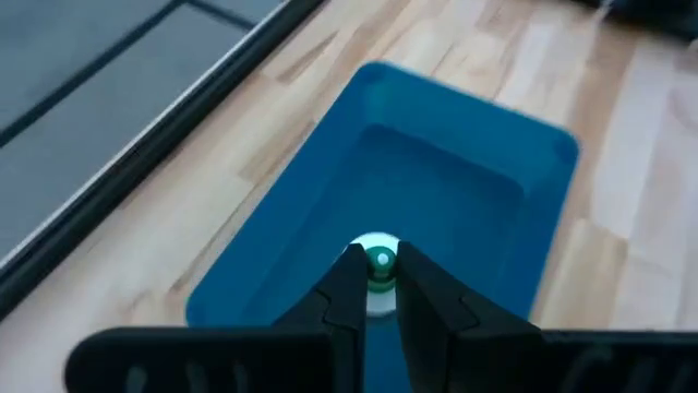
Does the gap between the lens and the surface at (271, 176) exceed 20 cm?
Yes

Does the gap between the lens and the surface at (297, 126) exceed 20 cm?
Yes

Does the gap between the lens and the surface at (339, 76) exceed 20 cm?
Yes

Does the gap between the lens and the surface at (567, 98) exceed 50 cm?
No

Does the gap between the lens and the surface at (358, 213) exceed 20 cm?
Yes

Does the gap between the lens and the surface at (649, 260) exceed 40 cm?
No

